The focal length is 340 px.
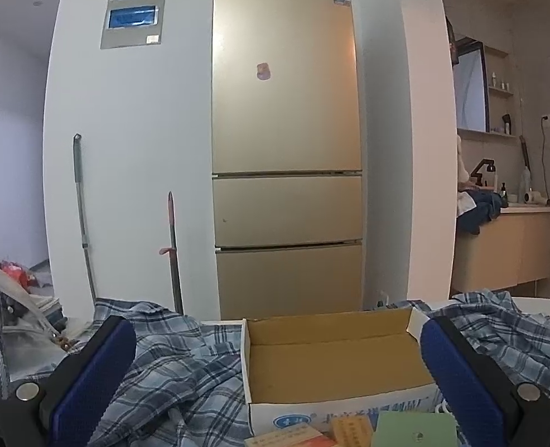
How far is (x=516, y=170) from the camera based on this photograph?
6.018 feet

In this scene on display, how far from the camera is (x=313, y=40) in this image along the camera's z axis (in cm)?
109.5

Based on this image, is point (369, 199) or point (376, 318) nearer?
point (376, 318)

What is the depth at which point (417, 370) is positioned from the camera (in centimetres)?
35.3

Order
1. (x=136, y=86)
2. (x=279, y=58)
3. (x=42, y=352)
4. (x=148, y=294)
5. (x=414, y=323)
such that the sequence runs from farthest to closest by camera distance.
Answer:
(x=148, y=294) > (x=136, y=86) > (x=279, y=58) > (x=414, y=323) > (x=42, y=352)

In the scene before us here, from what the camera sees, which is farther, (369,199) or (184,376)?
(369,199)

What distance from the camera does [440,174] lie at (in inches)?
51.68

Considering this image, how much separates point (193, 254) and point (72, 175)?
75.2cm

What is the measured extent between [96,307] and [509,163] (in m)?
2.308

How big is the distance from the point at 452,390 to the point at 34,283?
3.509 m

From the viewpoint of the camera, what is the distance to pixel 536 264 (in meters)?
1.473

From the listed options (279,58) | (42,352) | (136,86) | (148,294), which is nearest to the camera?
(42,352)

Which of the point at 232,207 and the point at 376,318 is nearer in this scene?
the point at 376,318

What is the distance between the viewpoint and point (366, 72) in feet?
5.347

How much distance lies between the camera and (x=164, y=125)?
5.069 ft

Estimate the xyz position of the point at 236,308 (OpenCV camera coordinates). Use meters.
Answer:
(-0.137, 0.302, 1.183)

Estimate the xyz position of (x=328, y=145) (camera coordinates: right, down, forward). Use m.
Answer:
(0.185, -0.267, 1.153)

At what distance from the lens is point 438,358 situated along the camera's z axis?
9.2 cm

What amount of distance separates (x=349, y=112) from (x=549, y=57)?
1641 millimetres

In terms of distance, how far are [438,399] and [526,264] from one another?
5.505 feet

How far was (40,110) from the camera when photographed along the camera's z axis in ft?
9.731

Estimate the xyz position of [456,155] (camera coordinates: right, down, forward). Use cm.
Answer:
(78.3, -28.9, 131.3)

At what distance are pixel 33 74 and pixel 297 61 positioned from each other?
10.847 ft
